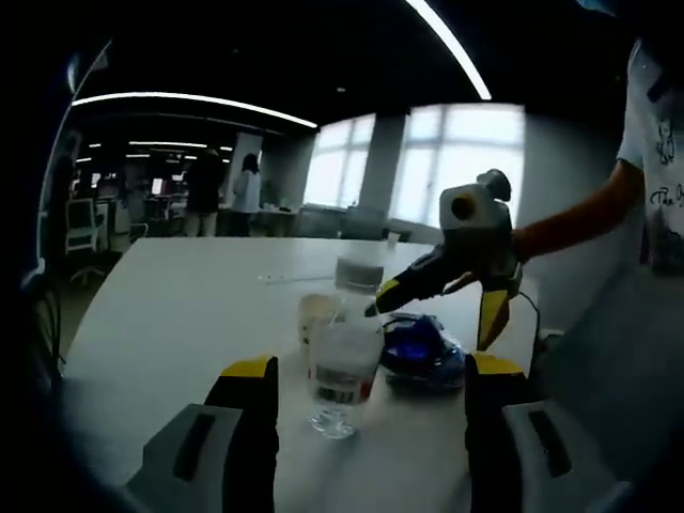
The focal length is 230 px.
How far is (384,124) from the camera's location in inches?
120.47

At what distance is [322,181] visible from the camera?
402.1 centimetres

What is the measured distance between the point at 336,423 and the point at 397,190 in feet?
10.077

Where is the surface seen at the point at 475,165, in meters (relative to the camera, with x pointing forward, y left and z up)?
(2.241, -1.289, 1.135)

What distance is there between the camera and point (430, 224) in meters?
2.685

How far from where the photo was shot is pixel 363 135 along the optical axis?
10.956 feet

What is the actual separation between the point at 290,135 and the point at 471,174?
14.979ft

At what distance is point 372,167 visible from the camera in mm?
3233

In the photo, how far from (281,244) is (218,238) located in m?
0.308

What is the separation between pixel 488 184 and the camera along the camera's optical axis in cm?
20.0

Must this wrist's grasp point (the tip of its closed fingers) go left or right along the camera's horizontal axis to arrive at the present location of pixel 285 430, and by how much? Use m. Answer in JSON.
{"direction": "left", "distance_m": 0.074}

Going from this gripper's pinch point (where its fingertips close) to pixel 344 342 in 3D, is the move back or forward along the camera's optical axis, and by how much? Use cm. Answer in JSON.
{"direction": "forward", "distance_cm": 2.2}

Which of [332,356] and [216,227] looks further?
[216,227]

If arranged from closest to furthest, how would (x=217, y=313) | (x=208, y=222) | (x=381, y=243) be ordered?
(x=217, y=313) → (x=381, y=243) → (x=208, y=222)

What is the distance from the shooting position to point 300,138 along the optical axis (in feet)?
14.840

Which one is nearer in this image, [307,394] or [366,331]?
[366,331]

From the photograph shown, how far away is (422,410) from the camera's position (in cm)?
22.4

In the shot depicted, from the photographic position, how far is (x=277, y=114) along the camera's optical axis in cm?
320.0

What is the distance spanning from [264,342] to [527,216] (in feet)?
8.257

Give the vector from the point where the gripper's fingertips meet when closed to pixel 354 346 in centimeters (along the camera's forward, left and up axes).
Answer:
(2.2, 0.4, -0.6)

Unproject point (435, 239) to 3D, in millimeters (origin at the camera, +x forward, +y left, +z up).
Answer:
(2636, -859, 275)

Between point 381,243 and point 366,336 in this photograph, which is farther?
point 381,243

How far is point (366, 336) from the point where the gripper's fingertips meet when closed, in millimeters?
24

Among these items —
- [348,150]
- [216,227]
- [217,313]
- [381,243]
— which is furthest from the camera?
[348,150]

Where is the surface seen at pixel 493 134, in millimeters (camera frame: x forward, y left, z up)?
(2036, -1515, 1511)

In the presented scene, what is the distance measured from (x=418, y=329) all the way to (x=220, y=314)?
34.7cm

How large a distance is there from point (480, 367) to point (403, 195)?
9.920ft
